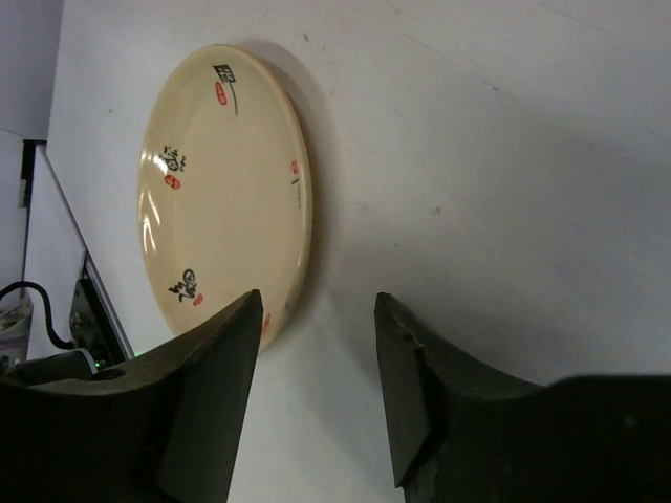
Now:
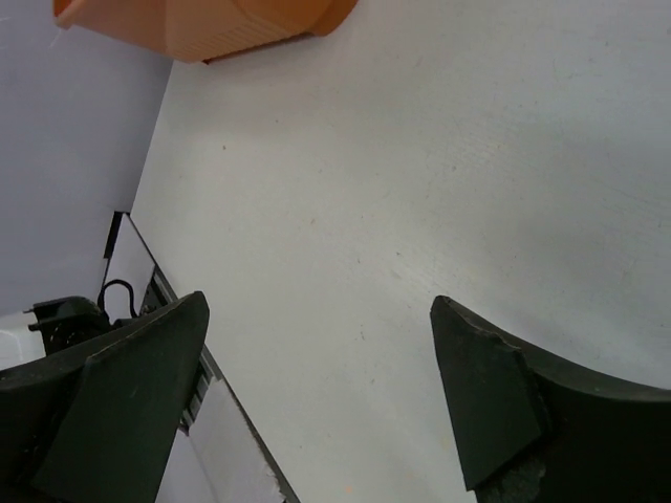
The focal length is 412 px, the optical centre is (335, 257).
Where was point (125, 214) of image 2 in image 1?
[39, 146]
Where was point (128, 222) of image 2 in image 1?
[45, 165]
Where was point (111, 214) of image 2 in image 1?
[21, 145]
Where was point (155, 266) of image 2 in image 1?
[86, 252]
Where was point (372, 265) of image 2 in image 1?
out of view
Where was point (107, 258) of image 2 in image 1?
[26, 207]
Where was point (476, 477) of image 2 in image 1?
on the gripper
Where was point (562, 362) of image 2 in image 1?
on the gripper
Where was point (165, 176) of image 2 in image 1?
[87, 101]
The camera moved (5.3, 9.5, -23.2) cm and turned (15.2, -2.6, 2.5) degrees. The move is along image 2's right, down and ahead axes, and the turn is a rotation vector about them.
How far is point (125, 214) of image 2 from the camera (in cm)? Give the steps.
In image 1: (39, 146)
Lens distortion: small
Without the rotation = (39, 146) rotated by (-15.2, 2.6, -2.5) degrees = (73, 271)
Parallax in y = 271 − 214 = 57 px
Pixels from centre = 271 − 257 = 14 px
Depth = (focal length × move down − pixels from centre × move ahead) / parallax = (412 × 9.5 − 14 × (-23.2)) / 57 = (3914 − (-324.8)) / 57 = 4238.8 / 57 = 74.4 cm
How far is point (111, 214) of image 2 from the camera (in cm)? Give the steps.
In image 1: (21, 145)
Lens distortion: small
Without the rotation = (21, 145) rotated by (-15.2, 2.6, -2.5) degrees = (56, 271)
Parallax in y = 271 − 214 = 57 px
Pixels from centre = 271 − 257 = 14 px
Depth = (focal length × move down − pixels from centre × move ahead) / parallax = (412 × 9.5 − 14 × (-23.2)) / 57 = (3914 − (-324.8)) / 57 = 4238.8 / 57 = 74.4 cm
